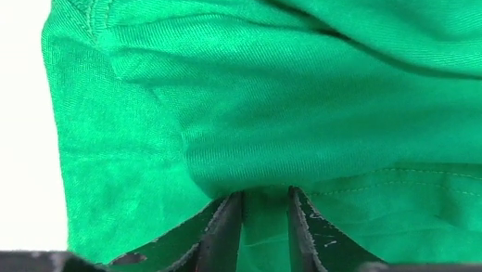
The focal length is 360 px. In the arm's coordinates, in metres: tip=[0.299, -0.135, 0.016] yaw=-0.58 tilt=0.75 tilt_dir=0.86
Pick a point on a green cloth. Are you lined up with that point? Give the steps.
Green cloth: pixel (323, 59)
Going straight down, the gripper lands at: (264, 193)
Error right in the image: about 0.016 m
Error up in the image: about 0.051 m
Image right, in the arm's axes = (cos(yaw), sin(yaw)) = (cos(-0.58), sin(-0.58)) = (0.836, -0.548)
Image up, in the arm's axes = (-sin(yaw), cos(yaw)) = (0.548, 0.836)
Move = error right * image right + error up * image up = 0.016 * (0.836, -0.548) + 0.051 * (0.548, 0.836) = (0.041, 0.034) m
Goal = tip + move = (0.299, -0.135) + (0.041, 0.034) = (0.340, -0.101) m
Distance to move = sqrt(0.041^2 + 0.034^2) = 0.053 m
Lined up (within 0.02 m)? 0.053 >= 0.02, so no
